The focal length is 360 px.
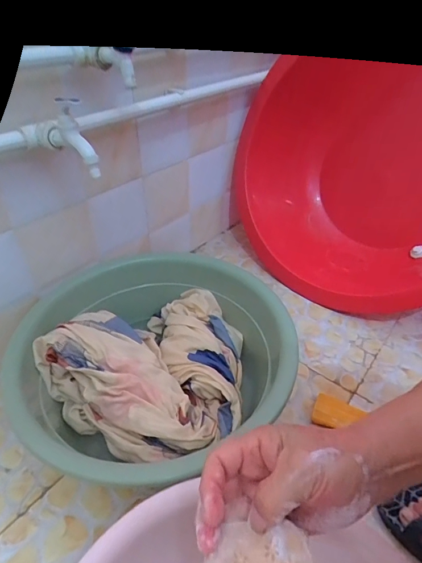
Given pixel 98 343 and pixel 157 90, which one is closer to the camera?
pixel 98 343

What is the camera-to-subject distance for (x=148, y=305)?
2.457 ft

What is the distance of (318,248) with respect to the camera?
3.454 feet

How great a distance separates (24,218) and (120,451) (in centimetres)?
41.2

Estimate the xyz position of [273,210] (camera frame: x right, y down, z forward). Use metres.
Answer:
(0.171, -0.194, 0.976)

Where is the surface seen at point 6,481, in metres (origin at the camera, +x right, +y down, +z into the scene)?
(-0.315, 0.309, 0.549)

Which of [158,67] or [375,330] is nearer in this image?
[158,67]

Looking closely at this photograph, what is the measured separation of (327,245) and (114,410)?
29.84 inches

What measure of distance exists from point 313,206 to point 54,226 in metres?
0.618

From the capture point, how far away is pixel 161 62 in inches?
23.52

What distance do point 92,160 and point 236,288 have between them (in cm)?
34.1

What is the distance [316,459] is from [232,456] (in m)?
0.060

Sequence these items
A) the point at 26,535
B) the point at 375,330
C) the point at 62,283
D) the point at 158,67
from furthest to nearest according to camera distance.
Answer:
the point at 375,330
the point at 62,283
the point at 158,67
the point at 26,535

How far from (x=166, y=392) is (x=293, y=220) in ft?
2.082

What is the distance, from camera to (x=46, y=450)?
428 millimetres

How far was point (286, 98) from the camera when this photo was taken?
583mm

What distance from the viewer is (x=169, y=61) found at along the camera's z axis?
1.938ft

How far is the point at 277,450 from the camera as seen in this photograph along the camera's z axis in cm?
26.1

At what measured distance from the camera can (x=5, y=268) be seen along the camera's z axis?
63.7 cm

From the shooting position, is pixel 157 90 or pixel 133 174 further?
pixel 133 174

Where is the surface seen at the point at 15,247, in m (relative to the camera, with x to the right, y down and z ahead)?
(-0.346, -0.060, 0.630)

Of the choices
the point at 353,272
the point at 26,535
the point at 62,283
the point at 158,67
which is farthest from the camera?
the point at 353,272

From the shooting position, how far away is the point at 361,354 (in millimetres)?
757
